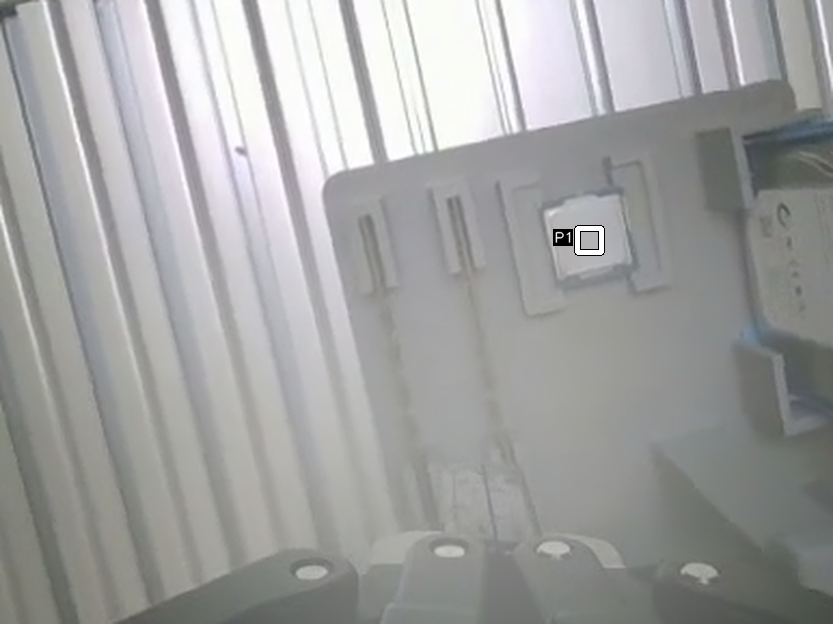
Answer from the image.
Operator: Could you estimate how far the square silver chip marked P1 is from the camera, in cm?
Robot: Along the camera's viewing axis, the square silver chip marked P1 is 35.3 cm out.
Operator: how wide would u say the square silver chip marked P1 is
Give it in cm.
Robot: The real-world width of the square silver chip marked P1 is close to 3.3 cm.
